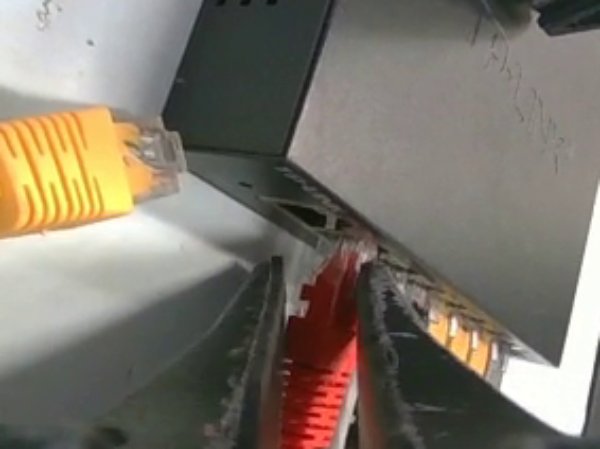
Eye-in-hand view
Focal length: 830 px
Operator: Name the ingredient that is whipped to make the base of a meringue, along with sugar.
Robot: Egg whites
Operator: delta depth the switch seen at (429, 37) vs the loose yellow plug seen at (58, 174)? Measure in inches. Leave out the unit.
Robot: 2.2
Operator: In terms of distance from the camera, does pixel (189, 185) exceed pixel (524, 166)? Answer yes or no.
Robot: No.
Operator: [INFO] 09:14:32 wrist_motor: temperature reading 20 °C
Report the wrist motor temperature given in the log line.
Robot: The wrist motor temperature is 20 °C.
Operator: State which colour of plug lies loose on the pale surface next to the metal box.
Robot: A yellow-orange plug lies loose next to the metal box.
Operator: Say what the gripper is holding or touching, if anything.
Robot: The gripper is holding a red network cable plug between its jaws.
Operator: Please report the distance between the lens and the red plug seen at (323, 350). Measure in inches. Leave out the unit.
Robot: 5.7
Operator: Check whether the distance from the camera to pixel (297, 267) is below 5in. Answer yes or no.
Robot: No.
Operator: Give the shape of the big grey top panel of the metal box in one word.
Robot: Rectangular
